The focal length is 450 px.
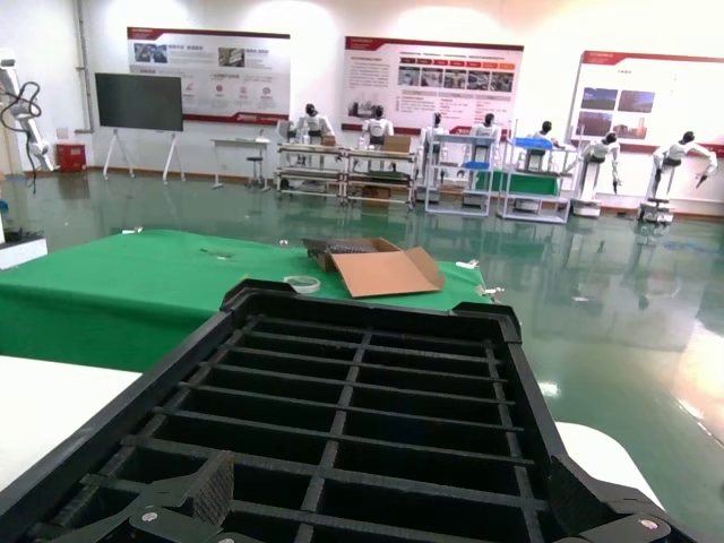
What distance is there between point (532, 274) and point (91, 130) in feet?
23.15

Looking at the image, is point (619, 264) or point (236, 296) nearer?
point (236, 296)

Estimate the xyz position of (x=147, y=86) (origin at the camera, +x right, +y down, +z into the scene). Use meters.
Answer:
(-3.240, -2.809, 6.566)

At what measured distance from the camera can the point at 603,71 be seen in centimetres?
600.4

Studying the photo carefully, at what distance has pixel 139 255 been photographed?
1266 millimetres

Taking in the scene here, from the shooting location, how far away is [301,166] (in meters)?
6.87

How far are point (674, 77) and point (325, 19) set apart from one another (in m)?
4.94

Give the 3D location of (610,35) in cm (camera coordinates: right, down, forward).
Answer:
(335.0, -325.4, 596.8)

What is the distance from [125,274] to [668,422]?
2.48 m

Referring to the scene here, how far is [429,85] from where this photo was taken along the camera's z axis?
6.51 metres

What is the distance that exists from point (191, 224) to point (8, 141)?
10.087 feet

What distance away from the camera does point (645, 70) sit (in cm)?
594.4

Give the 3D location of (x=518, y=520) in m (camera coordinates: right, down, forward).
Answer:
(0.099, 0.158, 0.281)

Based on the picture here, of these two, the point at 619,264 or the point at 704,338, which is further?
the point at 619,264

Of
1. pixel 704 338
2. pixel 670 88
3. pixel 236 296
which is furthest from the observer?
pixel 670 88

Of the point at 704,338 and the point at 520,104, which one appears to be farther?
the point at 520,104

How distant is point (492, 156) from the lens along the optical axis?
6.08m

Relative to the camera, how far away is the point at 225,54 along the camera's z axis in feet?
22.19

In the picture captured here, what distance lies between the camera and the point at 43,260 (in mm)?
1151

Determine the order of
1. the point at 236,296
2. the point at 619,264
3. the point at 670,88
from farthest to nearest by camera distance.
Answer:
1. the point at 670,88
2. the point at 619,264
3. the point at 236,296

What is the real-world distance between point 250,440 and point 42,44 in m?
7.97

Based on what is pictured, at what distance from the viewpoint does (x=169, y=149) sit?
716.4 centimetres

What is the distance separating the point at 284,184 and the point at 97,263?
6.03 metres
